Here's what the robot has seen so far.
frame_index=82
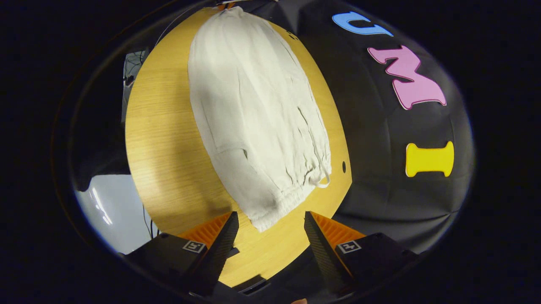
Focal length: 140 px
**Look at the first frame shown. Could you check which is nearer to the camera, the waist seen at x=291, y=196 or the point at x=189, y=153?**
Between the waist seen at x=291, y=196 and the point at x=189, y=153, the one that comes first in depth is the point at x=189, y=153.

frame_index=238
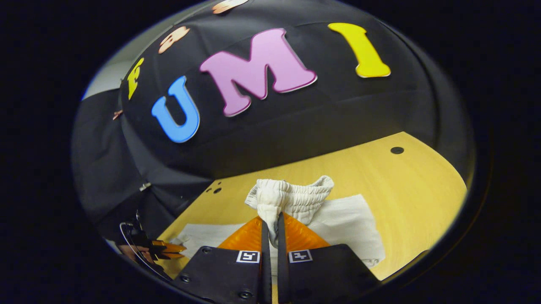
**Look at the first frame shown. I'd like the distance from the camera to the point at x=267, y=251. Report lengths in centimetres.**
From the look of it, the point at x=267, y=251 is 18.0 centimeters from the camera.

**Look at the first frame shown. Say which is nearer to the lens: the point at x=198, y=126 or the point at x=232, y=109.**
Out of the point at x=198, y=126 and the point at x=232, y=109, closest to the camera is the point at x=198, y=126.

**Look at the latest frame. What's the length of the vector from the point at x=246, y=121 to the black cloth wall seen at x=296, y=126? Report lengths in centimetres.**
The direct distance between the point at x=246, y=121 and the black cloth wall seen at x=296, y=126 works out to 20.0 centimeters.

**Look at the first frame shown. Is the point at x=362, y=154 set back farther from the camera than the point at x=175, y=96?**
yes

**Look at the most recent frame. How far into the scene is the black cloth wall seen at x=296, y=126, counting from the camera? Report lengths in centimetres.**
The camera sees the black cloth wall seen at x=296, y=126 at a depth of 51.8 centimeters.

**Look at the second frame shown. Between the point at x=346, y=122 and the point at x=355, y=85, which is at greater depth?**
Between the point at x=346, y=122 and the point at x=355, y=85, the greater distance from the camera belongs to the point at x=346, y=122.

